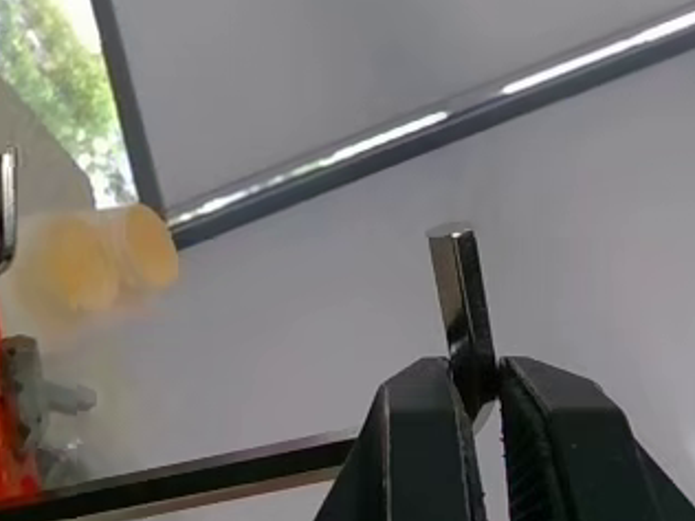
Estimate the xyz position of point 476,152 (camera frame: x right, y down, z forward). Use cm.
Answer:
(13.6, -11.2, 92.4)

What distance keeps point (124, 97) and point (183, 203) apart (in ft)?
0.523

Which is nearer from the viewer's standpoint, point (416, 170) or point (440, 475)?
point (440, 475)

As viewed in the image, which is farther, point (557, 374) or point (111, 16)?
point (111, 16)

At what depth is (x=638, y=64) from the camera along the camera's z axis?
3.013 feet

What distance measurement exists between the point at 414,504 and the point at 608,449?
18 mm

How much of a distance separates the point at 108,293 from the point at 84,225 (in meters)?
0.042

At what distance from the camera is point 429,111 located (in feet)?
3.107

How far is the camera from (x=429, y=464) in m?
0.074

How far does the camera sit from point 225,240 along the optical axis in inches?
37.59

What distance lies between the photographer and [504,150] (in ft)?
3.010

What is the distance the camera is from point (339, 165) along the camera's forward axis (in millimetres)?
948

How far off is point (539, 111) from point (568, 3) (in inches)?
4.98

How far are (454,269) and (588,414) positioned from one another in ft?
0.101

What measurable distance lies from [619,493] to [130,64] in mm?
1040

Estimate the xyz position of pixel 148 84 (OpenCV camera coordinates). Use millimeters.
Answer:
(-230, -203, 1028)

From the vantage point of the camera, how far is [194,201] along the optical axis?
96.6 cm

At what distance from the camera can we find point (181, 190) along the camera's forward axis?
0.980 m

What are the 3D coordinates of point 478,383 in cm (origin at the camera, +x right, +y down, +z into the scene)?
(1.6, 1.5, 10.2)

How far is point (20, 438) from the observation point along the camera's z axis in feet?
0.379
